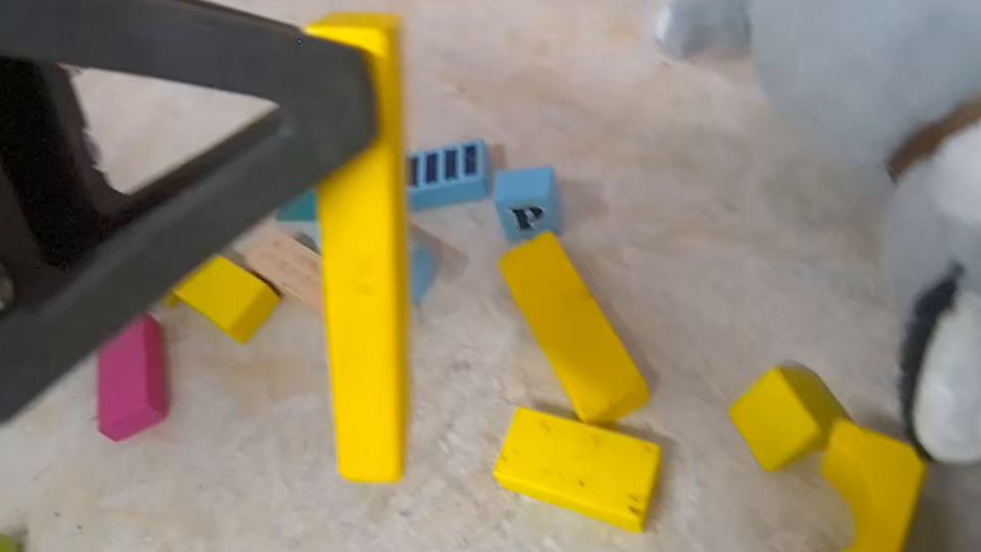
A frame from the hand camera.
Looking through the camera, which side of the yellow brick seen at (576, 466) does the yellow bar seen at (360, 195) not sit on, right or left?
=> right
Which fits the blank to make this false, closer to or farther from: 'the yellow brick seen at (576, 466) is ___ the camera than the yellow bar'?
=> closer to
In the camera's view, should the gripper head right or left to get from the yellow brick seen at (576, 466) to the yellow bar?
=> left
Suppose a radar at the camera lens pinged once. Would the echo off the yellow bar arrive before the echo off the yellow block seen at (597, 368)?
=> yes
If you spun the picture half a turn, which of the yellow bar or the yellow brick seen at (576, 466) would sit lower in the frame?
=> the yellow bar
